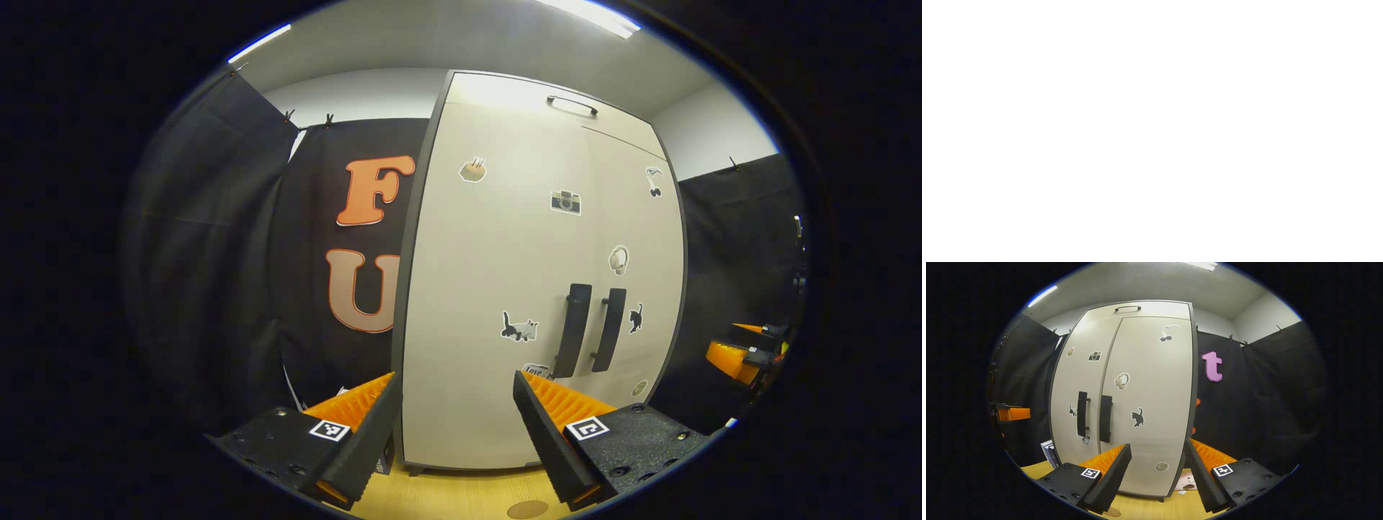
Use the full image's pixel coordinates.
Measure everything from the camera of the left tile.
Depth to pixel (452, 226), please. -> Somewhere near 11.3 in.
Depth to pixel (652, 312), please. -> Somewhere near 10.7 in.
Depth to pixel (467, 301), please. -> Somewhere near 11.0 in.
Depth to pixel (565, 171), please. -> Somewhere near 11.6 in.
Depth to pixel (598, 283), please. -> Somewhere near 10.9 in.
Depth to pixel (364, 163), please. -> Somewhere near 28.8 in.
